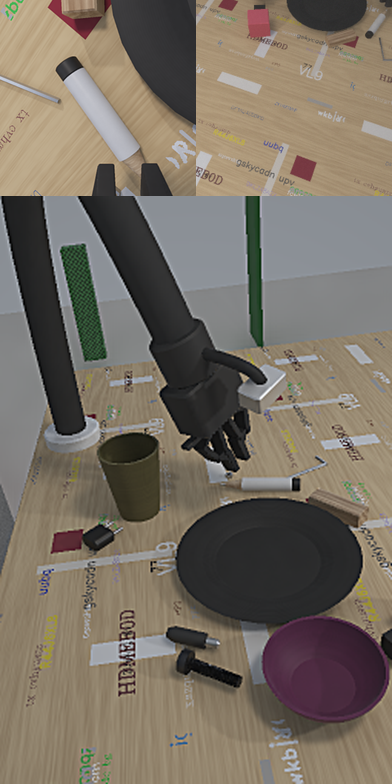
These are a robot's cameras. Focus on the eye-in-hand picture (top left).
The depth of the marker at [101, 113] is 15.6 centimeters.
The vector from the spot at pixel [88, 168] to the marker at [101, 113] has a length of 5.3 centimeters.
Between the spot at pixel [188, 89] and the spot at pixel [112, 37], the lens is nearest to the spot at pixel [188, 89].
The direct distance between the hex key at [16, 84] and the spot at pixel [188, 89] works out to 12.7 centimeters.
In camera coordinates, the hex key at [16, 84] has a depth of 18.7 centimeters.
Between the spot at pixel [162, 109] and the spot at pixel [46, 103], the nearer to the camera turns out to be the spot at pixel [162, 109].
